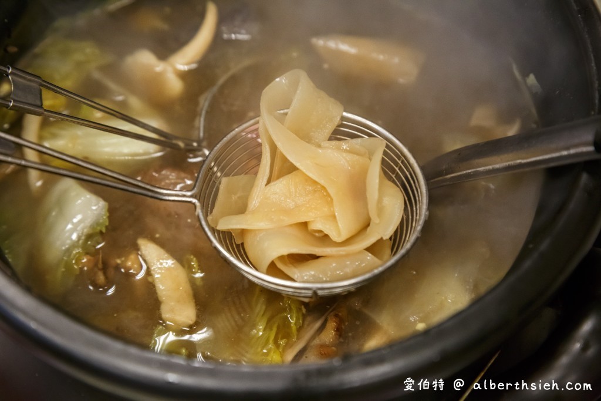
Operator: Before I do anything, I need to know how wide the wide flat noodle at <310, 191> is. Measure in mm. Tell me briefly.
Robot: Width-wise, the wide flat noodle at <310, 191> comes in at 89 mm.
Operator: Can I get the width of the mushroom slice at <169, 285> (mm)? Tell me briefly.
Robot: The physical width of the mushroom slice at <169, 285> comes out to 15 mm.
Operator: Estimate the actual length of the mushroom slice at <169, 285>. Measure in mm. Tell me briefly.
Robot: The longest side of the mushroom slice at <169, 285> is approximately 42 mm.
